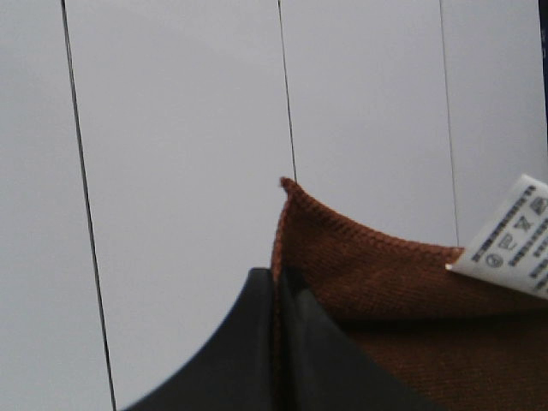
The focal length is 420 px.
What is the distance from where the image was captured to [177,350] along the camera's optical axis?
0.602m

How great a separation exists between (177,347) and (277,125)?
0.355m

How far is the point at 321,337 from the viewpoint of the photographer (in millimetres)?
81

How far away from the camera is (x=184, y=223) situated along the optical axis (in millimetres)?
593

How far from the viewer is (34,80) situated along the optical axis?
504 millimetres

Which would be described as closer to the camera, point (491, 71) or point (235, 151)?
point (235, 151)

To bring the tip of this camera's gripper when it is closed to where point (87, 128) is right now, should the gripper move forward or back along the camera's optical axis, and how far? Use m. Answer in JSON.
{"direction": "forward", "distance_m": 0.406}

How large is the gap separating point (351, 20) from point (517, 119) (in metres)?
0.476

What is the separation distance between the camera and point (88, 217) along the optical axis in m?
0.546

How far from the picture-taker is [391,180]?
76.4 centimetres

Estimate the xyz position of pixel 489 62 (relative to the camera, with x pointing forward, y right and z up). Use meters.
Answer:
(0.865, 0.440, 0.251)

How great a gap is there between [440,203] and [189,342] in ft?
1.750

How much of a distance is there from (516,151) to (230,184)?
671mm

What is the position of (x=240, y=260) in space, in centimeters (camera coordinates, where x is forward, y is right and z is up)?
(63.8, -4.9, -11.2)

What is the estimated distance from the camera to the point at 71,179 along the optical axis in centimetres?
53.1

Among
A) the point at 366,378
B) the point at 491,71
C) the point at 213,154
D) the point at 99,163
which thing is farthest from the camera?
the point at 491,71

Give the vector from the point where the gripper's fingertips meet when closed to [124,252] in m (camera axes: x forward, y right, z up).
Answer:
(0.438, -0.194, -0.054)

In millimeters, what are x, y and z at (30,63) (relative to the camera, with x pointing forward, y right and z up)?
(500, -284, 144)

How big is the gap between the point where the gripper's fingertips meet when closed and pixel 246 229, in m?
0.521

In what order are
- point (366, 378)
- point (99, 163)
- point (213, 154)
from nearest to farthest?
point (366, 378) < point (99, 163) < point (213, 154)

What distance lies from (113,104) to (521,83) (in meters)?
0.836

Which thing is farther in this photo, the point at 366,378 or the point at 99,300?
the point at 99,300

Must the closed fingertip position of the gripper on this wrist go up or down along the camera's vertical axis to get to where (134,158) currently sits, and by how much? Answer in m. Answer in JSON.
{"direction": "up", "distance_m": 0.068}

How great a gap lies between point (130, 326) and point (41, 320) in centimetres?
10.7

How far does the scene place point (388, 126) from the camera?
2.463 feet

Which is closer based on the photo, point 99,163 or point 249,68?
point 99,163

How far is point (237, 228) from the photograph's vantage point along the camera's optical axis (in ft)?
2.074
